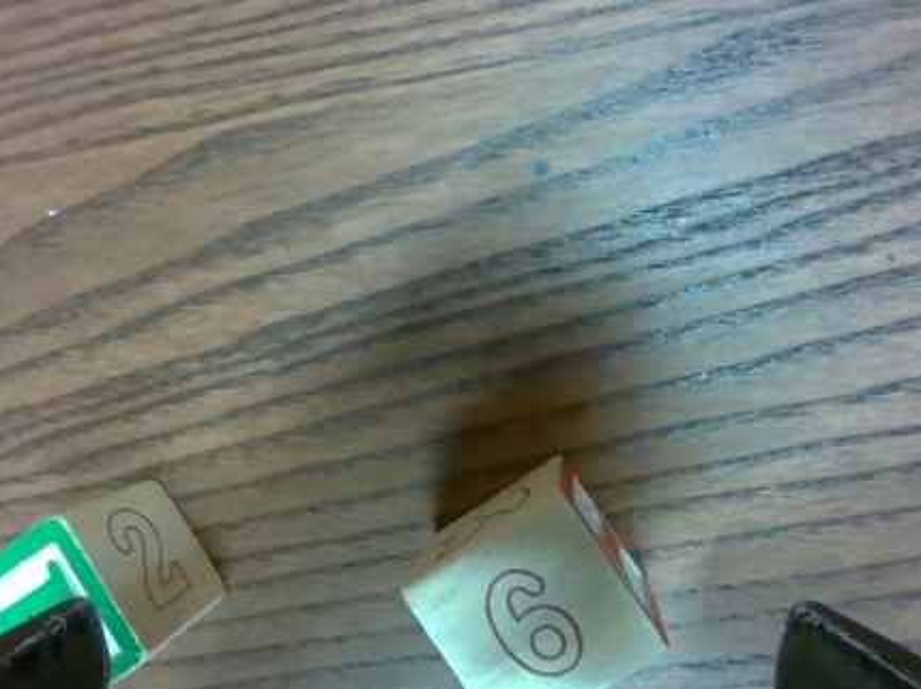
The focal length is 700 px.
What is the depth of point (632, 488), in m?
0.130
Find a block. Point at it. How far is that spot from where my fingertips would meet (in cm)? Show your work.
Where the fingertips would meet: pixel (436, 639), depth ≈ 9.5 cm
Block: pixel (117, 554), depth ≈ 12.4 cm
Ahead = object depth − fingertip depth = 12.4 − 9.5 = 2.9 cm
Right of the fingertips ≈ -5.7 cm
Down from the fingertips ≈ -0.4 cm
Straight-line distance = √(ahead² + right² + down²) = √(2.9² + (-5.7)² + (-0.4)²) = 6.4 cm
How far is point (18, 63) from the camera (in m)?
0.146
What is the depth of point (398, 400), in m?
0.137
